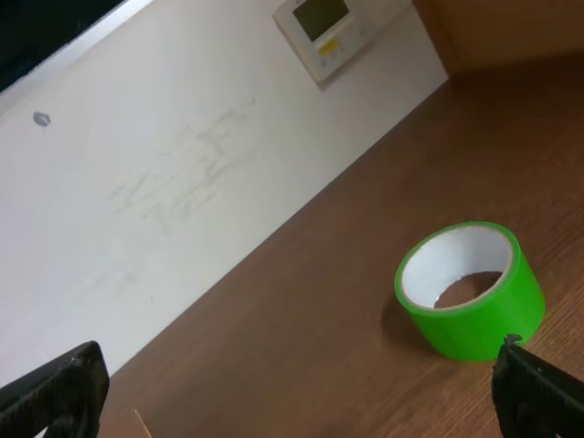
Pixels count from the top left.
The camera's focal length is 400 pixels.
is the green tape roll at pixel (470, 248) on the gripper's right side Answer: Yes.
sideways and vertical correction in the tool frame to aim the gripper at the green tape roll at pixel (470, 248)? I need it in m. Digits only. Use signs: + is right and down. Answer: (0.131, 0.079)
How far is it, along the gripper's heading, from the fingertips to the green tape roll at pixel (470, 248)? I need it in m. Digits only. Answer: 0.199
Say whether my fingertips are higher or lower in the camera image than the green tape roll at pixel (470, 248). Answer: Lower.
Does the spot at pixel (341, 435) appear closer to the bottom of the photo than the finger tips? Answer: Yes.
